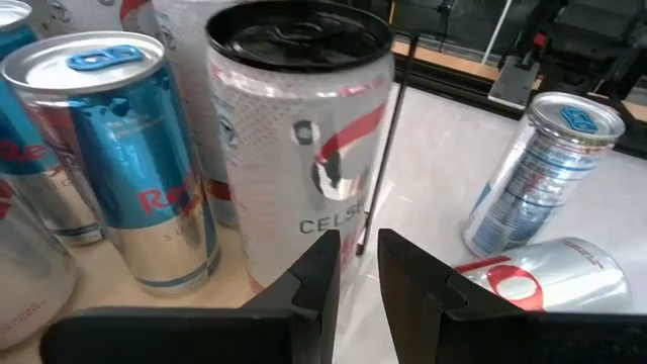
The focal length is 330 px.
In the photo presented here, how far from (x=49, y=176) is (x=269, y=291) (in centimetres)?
18.2

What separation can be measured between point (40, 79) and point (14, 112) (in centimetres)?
6.6

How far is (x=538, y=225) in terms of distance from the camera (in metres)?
0.249

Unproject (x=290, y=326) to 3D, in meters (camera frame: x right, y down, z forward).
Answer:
(-0.004, 0.015, 0.035)

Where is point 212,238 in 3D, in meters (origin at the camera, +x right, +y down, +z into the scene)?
(-0.069, 0.032, 0.200)

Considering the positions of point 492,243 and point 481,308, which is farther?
point 492,243

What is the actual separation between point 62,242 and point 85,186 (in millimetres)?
111

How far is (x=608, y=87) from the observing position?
16.14 inches

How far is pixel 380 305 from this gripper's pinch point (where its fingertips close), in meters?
0.161

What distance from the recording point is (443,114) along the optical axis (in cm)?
46.1

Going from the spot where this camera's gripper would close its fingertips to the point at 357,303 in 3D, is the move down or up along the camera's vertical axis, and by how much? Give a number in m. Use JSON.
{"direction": "down", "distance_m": 0.072}

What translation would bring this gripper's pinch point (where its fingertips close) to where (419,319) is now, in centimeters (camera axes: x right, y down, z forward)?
(1.0, 0.9, -4.1)

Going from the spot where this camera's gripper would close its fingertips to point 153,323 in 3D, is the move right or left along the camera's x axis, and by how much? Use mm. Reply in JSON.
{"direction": "left", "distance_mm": 29}

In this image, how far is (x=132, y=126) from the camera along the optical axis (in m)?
0.121

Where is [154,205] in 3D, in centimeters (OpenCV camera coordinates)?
(-7.8, 0.9, 14.7)

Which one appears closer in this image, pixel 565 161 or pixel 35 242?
pixel 35 242

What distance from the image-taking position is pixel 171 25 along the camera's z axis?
0.477 feet

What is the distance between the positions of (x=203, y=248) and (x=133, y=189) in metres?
0.064

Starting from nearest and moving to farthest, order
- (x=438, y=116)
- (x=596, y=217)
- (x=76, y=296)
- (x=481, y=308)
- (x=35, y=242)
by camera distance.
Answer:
(x=481, y=308), (x=35, y=242), (x=76, y=296), (x=596, y=217), (x=438, y=116)

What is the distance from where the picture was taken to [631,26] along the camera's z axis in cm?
34.3

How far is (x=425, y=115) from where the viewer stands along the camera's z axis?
45.9 cm

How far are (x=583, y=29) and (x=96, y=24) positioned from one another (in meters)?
0.468

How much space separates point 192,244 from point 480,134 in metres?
0.387

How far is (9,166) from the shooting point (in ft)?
0.546

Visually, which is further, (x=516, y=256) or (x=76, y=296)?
(x=516, y=256)

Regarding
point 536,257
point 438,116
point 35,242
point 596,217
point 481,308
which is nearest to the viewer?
point 481,308

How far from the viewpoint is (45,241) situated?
17.1 cm
